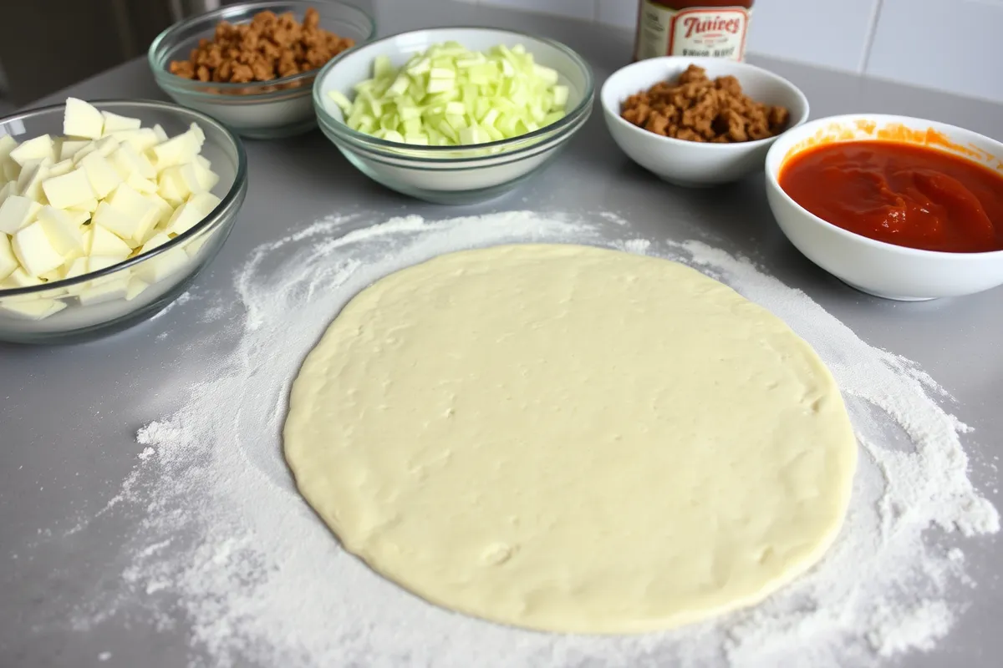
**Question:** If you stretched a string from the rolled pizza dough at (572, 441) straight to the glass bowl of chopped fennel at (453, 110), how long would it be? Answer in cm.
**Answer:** 26.1

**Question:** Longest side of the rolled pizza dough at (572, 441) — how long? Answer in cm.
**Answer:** 31.5

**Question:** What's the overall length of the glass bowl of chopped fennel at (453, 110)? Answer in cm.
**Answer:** 19.0

